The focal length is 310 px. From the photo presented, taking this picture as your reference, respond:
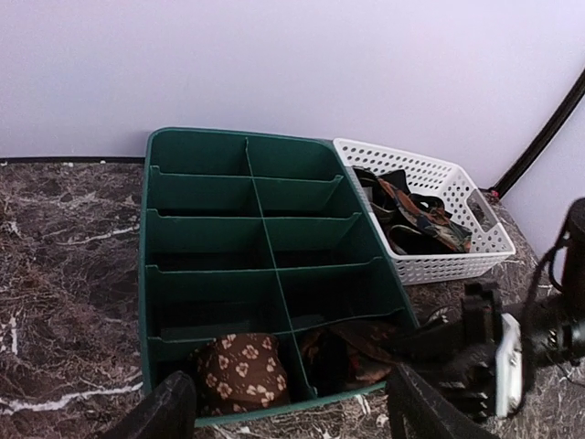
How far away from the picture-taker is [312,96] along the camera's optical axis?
42.4 centimetres

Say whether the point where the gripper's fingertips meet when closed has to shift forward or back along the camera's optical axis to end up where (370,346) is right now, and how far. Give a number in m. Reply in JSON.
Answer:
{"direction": "forward", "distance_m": 0.123}

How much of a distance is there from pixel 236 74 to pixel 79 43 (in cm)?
20.6

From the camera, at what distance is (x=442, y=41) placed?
0.388 m

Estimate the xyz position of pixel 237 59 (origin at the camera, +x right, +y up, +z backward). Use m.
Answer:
(-0.059, 0.201, -0.355)

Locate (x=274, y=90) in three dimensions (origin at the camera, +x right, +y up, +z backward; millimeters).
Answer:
(-14, 178, -403)

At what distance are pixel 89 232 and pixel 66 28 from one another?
246 millimetres

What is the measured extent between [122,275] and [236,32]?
1.006ft

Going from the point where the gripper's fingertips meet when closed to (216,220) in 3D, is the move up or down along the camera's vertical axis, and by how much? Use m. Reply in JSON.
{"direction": "up", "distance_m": 0.054}

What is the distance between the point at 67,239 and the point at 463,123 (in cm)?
68.7

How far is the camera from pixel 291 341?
0.244m

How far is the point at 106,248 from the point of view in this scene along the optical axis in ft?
1.011

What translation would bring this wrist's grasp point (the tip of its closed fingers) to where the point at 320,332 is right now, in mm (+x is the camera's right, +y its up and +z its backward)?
(26, -35, -147)

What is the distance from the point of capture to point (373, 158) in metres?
0.479

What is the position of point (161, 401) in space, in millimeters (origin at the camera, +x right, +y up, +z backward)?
(-33, -47, -69)

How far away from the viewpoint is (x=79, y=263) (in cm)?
28.6

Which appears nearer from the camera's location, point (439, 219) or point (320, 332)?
point (320, 332)

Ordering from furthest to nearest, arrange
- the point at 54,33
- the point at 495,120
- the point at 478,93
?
the point at 495,120
the point at 478,93
the point at 54,33

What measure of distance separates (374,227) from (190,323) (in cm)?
21.7

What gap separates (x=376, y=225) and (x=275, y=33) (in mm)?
261

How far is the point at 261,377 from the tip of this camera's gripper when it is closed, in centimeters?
12.6

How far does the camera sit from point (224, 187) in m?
0.347

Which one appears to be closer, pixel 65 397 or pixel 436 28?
pixel 65 397

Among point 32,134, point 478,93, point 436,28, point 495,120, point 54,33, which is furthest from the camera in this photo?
point 495,120

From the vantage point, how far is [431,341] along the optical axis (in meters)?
0.196

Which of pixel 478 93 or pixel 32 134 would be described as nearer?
pixel 32 134

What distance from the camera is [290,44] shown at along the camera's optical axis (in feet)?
1.168
